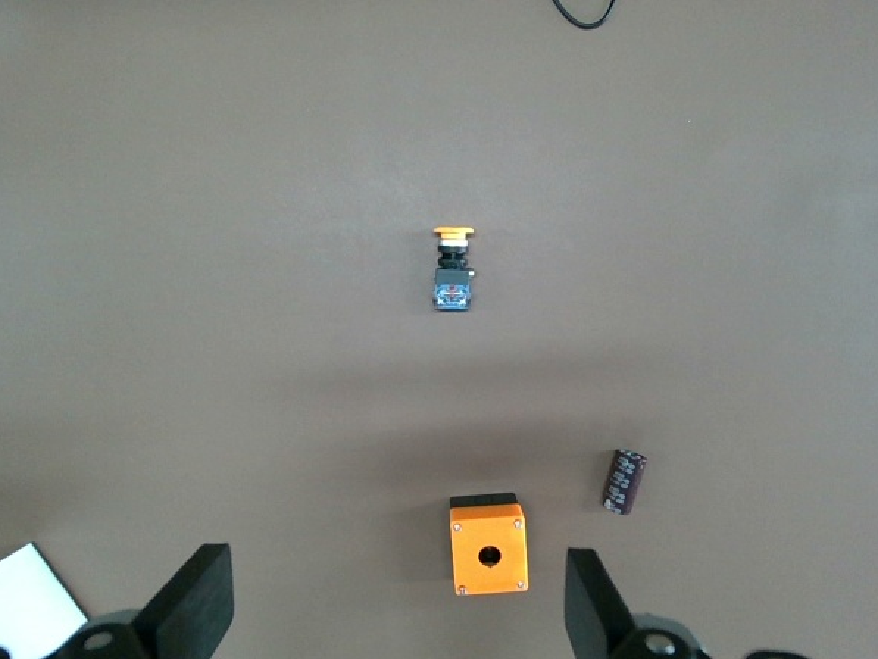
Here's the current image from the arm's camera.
Measured at the fingertips, my distance to the orange cube at <490, 544> is 16 inches.
